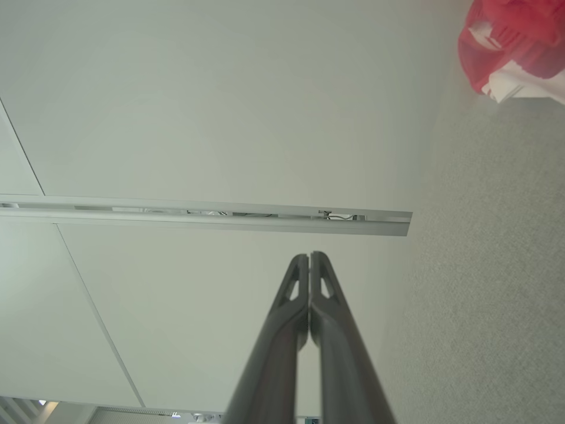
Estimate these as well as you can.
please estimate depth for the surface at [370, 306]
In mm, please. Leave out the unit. 834
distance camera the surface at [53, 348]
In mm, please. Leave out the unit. 1073
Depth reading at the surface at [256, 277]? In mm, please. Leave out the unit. 836
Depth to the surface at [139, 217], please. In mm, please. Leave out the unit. 795
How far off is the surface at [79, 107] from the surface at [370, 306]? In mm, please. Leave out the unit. 889
